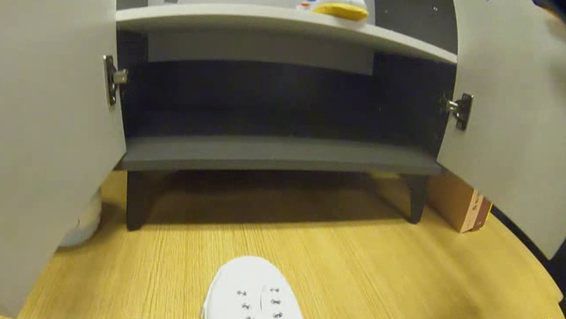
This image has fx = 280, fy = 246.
Is pixel (302, 200) less than 0.37m away from where the picture was taken? Answer: no
How far is pixel (6, 270) from where the picture was taken? Tell me briefly. Answer: Its depth is about 0.086m.
does pixel (143, 172) sit further than 0.8m away from the lens Answer: no
depth from camera for pixel (271, 125)
Tell me briefly. Answer: It's roughly 0.467m from the lens.
Tell me the distance from the camera to pixel (266, 158). Tell me briefly. Answer: Looks like 0.348m.
Give me the direct distance from pixel (302, 200) to pixel (371, 284). Tell me briefly. Answer: Roughly 0.228m.
Estimate the true distance between pixel (271, 125) and pixel (6, 270). Tell me briefly. Answer: Best guess: 0.425m.
Say how far pixel (266, 158) is from pixel (364, 289). Tell me briefly. Answer: Somewhere around 0.231m.
